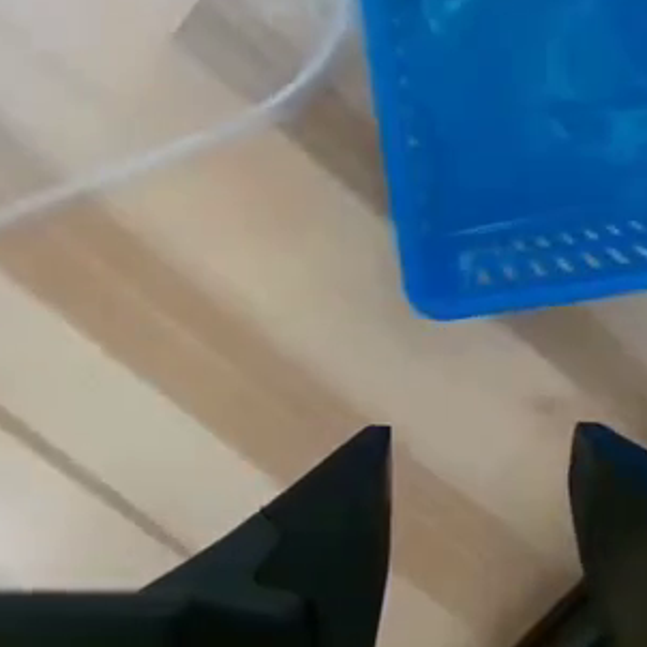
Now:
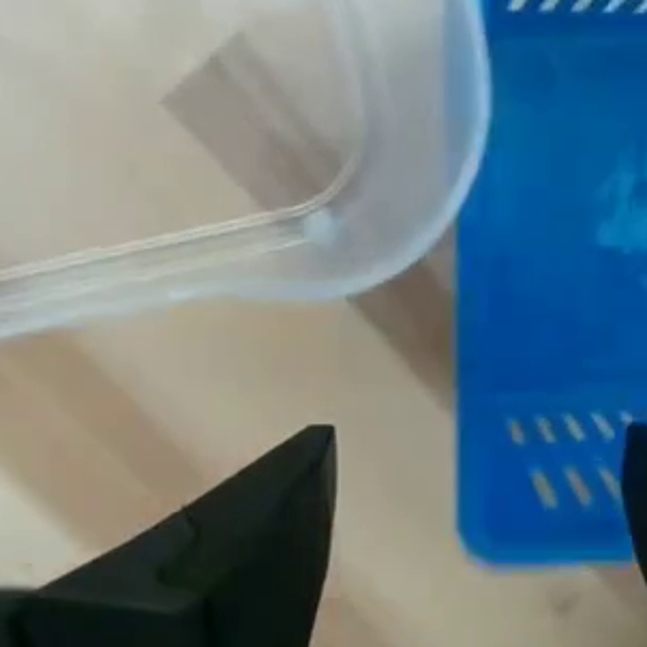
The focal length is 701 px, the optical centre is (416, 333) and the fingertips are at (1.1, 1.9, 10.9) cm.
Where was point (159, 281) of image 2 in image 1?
[159, 153]
